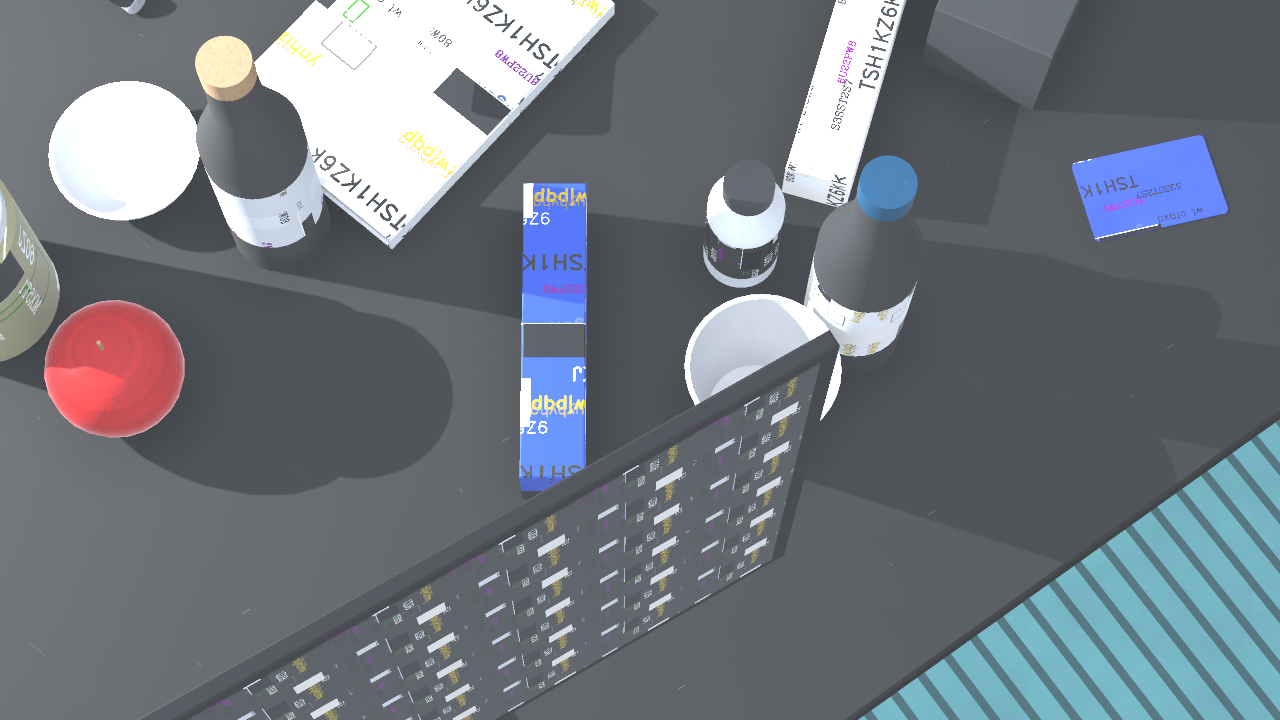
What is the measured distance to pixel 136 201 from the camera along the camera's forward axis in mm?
1487

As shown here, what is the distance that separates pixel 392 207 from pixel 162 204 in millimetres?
138

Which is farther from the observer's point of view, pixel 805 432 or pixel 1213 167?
pixel 1213 167

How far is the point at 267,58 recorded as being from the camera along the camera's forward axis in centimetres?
150.7

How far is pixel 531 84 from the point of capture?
1.503m

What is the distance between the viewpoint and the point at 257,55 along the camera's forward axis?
1.524 m

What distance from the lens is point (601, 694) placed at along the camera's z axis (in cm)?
139.5

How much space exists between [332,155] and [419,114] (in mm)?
60

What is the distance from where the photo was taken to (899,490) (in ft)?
4.710

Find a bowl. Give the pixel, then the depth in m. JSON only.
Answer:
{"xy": [124, 150], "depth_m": 1.497}

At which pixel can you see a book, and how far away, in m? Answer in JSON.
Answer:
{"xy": [416, 90], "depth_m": 1.500}

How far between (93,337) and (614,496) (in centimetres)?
49.9

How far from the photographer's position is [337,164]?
4.869 ft

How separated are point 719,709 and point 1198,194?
440 mm

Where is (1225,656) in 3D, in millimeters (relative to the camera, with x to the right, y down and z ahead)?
(557, 282, 2298)

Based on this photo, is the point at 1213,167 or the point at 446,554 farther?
the point at 1213,167

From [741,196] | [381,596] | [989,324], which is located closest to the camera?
[381,596]

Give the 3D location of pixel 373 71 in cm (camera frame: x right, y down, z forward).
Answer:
(-16.6, -18.0, 150.4)

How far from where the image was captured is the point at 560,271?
56.26 inches
